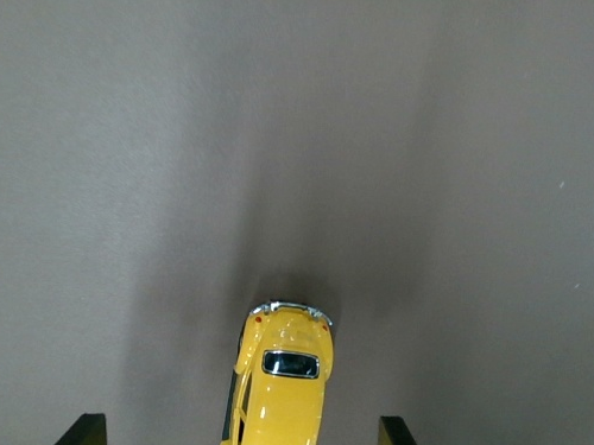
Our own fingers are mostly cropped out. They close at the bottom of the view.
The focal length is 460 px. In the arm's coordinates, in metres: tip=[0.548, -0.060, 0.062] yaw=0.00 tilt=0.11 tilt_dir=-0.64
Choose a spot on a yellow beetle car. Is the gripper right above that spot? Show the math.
Yellow beetle car: pixel (284, 364)
Spot straight below the gripper: (241, 375)
Error right in the image ≈ 0.018 m
Error up in the image ≈ 0.008 m
Image right, in the arm's axes = (cos(yaw), sin(yaw)) = (cos(0.00), sin(0.00)) = (1.000, 0.000)
Image up, in the arm's axes = (-sin(yaw), cos(yaw)) = (0.000, 1.000)
Move = error right × image right + error up × image up = 0.018 × (1.000, 0.000) + 0.008 × (0.000, 1.000) = (0.018, 0.008) m
Goal = tip + move = (0.548, -0.060) + (0.018, 0.008) = (0.566, -0.052) m
Distance to move = √(0.018² + 0.008²) = 0.01970 m
Lined up (within 0.02 m)? 0.01970 < 0.02, so yes
